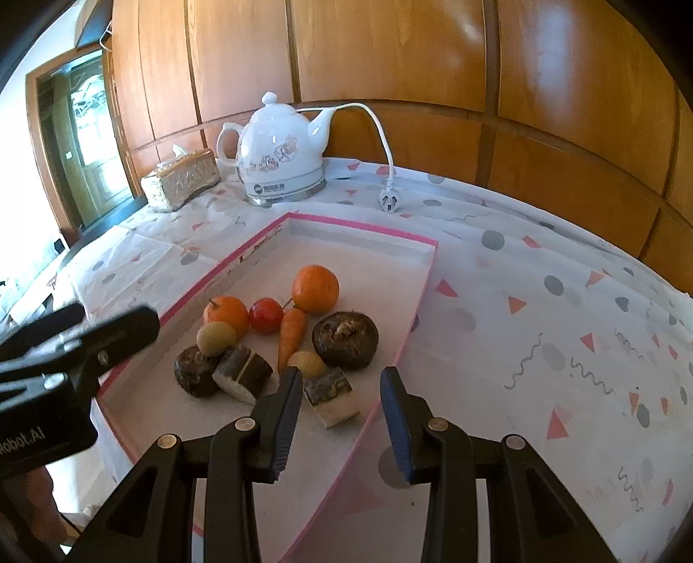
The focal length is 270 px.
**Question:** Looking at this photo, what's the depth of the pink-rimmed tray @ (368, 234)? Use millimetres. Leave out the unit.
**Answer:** 282

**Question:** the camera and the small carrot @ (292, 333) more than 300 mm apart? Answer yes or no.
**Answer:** No

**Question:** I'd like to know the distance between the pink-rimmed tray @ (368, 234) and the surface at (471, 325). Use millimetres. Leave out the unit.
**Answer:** 143

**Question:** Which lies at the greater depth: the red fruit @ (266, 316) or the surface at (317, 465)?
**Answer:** red fruit @ (266, 316)

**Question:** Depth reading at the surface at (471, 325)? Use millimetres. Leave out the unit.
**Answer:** 215

